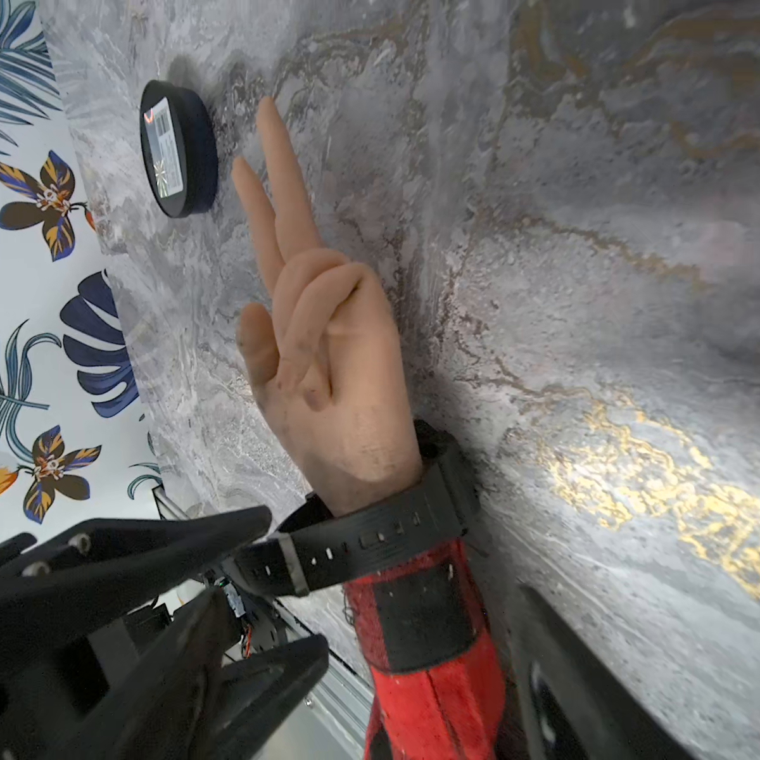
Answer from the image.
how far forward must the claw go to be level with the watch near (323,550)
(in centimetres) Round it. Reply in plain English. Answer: The watch near (323,550) is 5 cm ahead.
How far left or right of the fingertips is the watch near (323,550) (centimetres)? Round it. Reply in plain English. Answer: Maybe 2 cm left.
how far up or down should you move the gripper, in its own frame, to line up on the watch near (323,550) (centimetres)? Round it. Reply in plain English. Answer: Shift 4 cm down.
